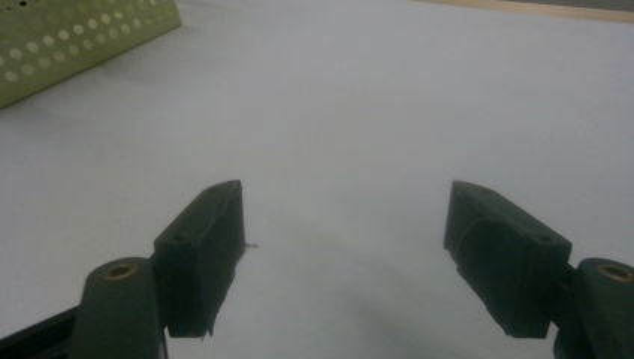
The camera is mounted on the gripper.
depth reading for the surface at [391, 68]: 11 inches
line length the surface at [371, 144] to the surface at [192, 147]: 5 inches
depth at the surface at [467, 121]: 9 inches
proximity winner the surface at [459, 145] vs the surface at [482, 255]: the surface at [482, 255]
